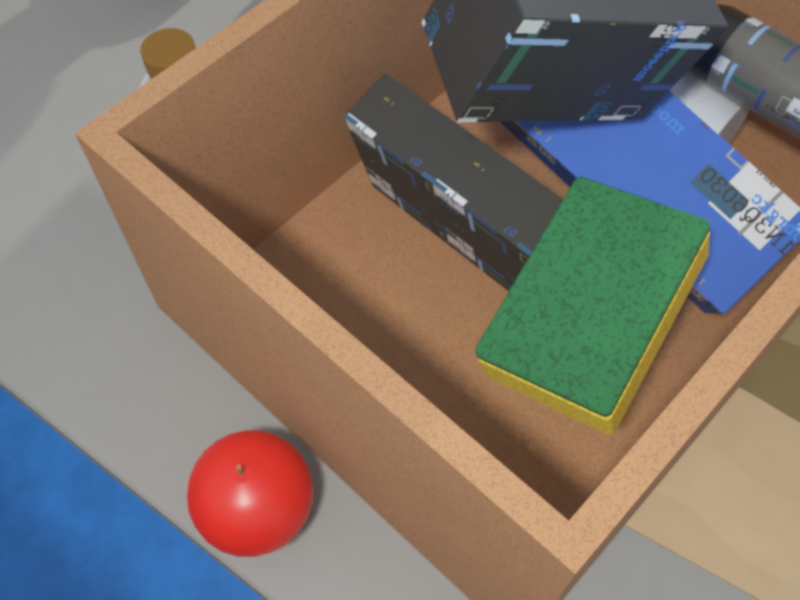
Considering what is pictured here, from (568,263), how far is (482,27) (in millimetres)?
119

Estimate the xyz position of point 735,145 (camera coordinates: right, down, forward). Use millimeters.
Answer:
(235, -108, 642)

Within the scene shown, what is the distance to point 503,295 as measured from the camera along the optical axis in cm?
58.2

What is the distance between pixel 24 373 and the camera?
0.56 m

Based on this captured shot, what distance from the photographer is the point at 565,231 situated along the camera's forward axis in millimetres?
456

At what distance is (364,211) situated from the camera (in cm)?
61.5

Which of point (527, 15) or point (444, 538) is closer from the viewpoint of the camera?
point (527, 15)

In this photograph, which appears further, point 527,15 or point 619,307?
point 619,307

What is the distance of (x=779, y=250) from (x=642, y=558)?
0.19m

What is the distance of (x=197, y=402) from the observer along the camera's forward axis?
21.65 inches

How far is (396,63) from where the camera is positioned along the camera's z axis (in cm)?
59.1

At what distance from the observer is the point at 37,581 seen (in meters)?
1.26

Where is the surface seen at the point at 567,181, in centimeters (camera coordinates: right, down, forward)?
(10.5, -7.4, 57.4)

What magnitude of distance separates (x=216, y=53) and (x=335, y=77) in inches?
4.08

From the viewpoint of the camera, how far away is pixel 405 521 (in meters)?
0.48

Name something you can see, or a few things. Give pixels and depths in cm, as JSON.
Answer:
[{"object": "sponge", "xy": [595, 302], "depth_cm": 43.4}]

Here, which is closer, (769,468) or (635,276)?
(635,276)

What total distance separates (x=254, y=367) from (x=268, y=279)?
11.2cm
